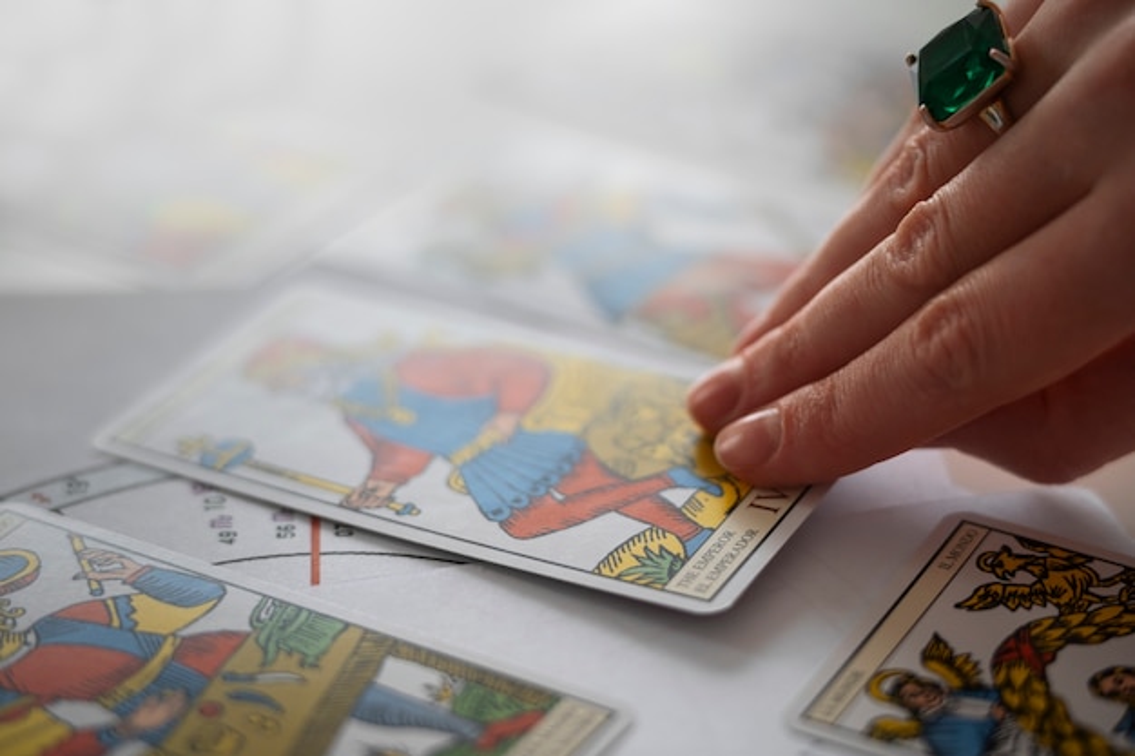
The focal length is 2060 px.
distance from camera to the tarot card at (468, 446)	327 mm
